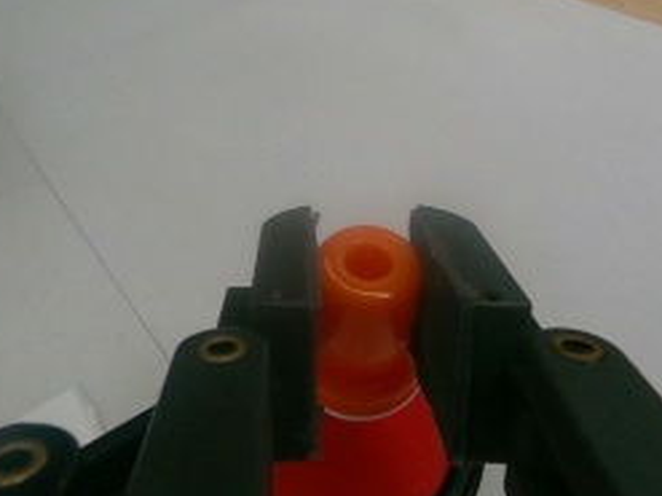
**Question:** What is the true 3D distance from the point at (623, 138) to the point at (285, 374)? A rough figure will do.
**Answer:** ~21 centimetres

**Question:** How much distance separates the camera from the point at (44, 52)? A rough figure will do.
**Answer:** ~30 centimetres

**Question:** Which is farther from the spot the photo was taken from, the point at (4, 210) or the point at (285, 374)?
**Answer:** the point at (4, 210)

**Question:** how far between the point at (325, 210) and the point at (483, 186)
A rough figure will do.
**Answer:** ~6 centimetres

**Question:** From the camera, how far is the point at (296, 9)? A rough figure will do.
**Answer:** ~33 centimetres

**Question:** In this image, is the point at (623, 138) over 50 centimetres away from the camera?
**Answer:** no

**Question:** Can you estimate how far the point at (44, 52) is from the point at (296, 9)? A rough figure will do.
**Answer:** ~14 centimetres

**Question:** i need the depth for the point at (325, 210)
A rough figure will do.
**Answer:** ~21 centimetres

